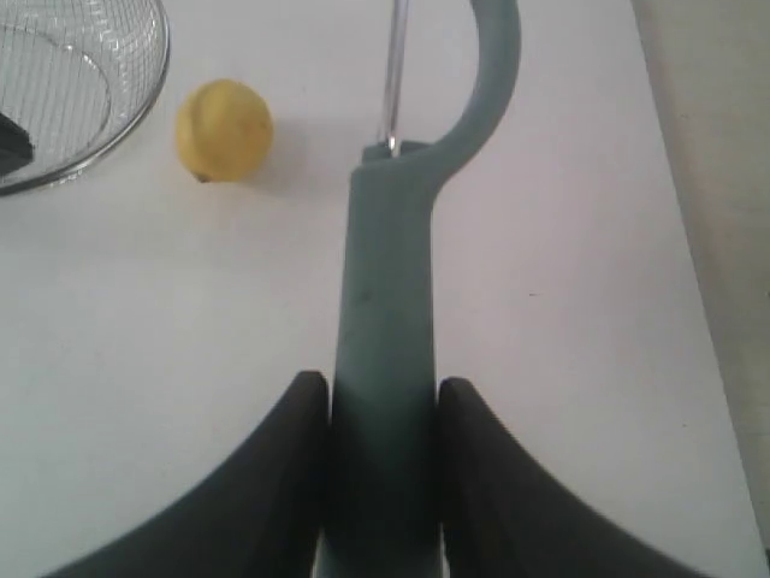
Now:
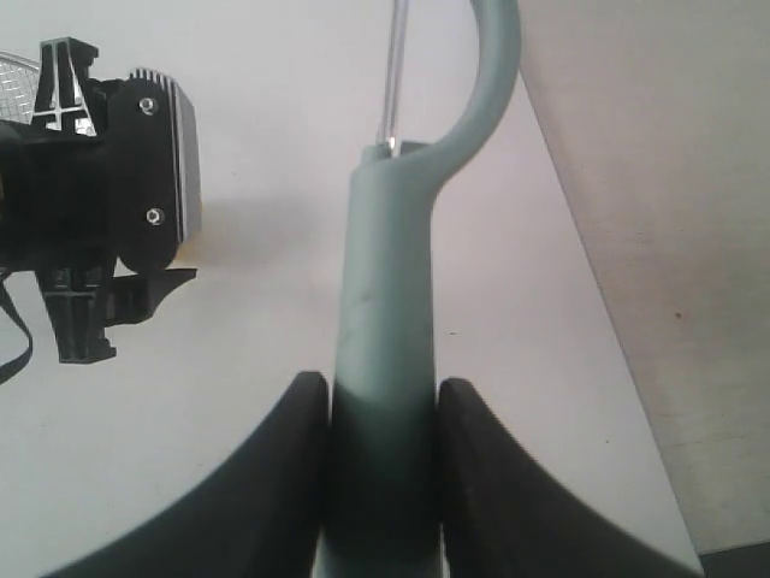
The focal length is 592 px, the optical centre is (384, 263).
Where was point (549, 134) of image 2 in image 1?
[651, 73]
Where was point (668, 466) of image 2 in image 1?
[745, 457]
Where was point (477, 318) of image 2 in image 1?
[555, 278]
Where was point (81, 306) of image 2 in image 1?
moved
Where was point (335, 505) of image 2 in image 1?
on the gripper
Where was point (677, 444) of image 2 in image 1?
[758, 435]
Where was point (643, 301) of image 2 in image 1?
[737, 275]
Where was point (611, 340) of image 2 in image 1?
[700, 316]
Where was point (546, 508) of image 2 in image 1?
on the gripper
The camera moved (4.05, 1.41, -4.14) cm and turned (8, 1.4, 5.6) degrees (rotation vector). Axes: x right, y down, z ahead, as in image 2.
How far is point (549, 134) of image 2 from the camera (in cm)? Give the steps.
Match in image 1: (651, 73)
Lens distortion: small
With the camera's turn undone = (651, 73) rotated by (-8, -1.4, -5.6) degrees = (610, 139)
Shift in x = 610 - 549 = 61 px
Pixels from centre = 610 - 384 = 226 px
Depth = (focal length × move right - pixels from centre × move ahead) / shift = (592 × 4.05 - 226 × (-4.14)) / 61 = (2397.6 - (-935.64)) / 61 = 3333.24 / 61 = 54.6 cm
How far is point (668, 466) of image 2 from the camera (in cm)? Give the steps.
Match in image 1: (745, 457)
Lens distortion: small
With the camera's turn undone = (745, 457) rotated by (-8, -1.4, -5.6) degrees = (766, 512)
Shift in x = 766 - 668 = 98 px
Pixels from centre = 766 - 384 = 382 px
Depth = (focal length × move right - pixels from centre × move ahead) / shift = (592 × 4.05 - 382 × (-4.14)) / 98 = (2397.6 - (-1581.48)) / 98 = 3979.08 / 98 = 40.6 cm
